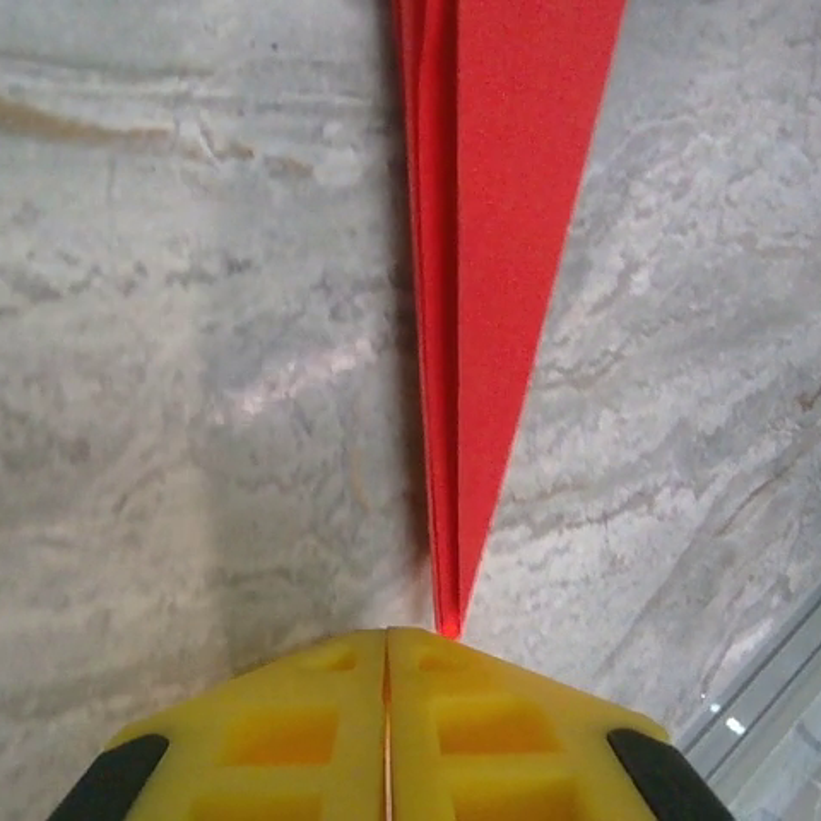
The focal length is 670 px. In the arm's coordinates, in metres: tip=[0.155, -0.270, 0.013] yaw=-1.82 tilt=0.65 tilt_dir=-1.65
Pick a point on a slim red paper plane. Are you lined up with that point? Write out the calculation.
Slim red paper plane: at (502, 257)
Where the gripper would land if it went straight down: (363, 647)
Gap right in the image ≈ 0.017 m
Gap up in the image ≈ 0.055 m
Image right, in the arm's axes = (cos(yaw), sin(yaw)) = (cos(-1.82), sin(-1.82)) = (-0.247, -0.969)
Image up, in the arm's axes = (-sin(yaw), cos(yaw)) = (0.969, -0.247)
Move = gap right × image right + gap up × image up = 0.017 × (-0.247, -0.969) + 0.055 × (0.969, -0.247) = (0.049, -0.030) m
New position = tip + move = (0.155, -0.270) + (0.049, -0.030) = (0.204, -0.300) m
Distance to move = √(0.049² + (-0.030)²) = 0.057 m
Lined up (within 0.02 m)? 0.057 ≥ 0.02, so no
